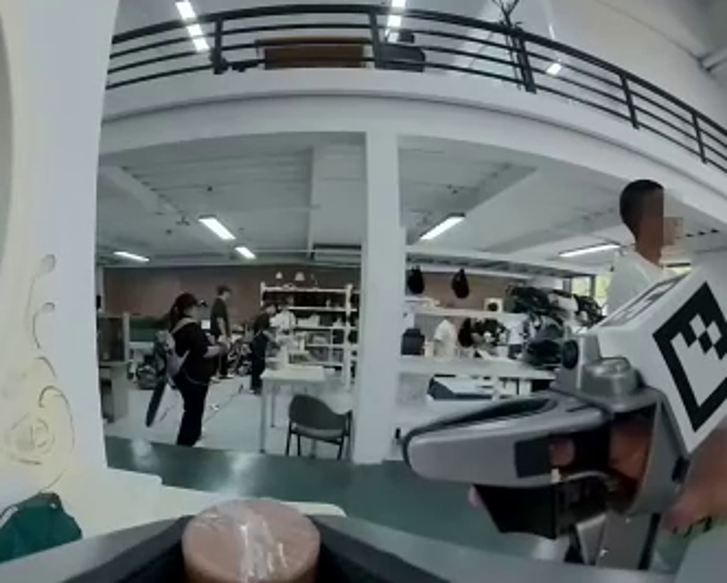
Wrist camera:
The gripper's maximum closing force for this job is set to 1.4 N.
How far is the point located at x=250, y=566 from me, looking through this camera, in cm? Leave out the unit.
6
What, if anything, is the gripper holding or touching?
A pinkish-brown, rounded object, apparently
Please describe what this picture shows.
The picture shows a wide-angle view of a large white workshop with a railed balcony above, several people and shelves in the background, and a grey handheld device bearing a black-and-white marker on the right.
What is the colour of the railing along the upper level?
Black
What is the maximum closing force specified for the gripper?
The maximum closing force is specified as 1.4 N.
is point x=445, y=178 further away than 160 centimeters from cam
yes
If you stretched a string from the point located at x=250, y=566 straight to point x=71, y=174, how long would it be, in cm? Leave out the unit.
53
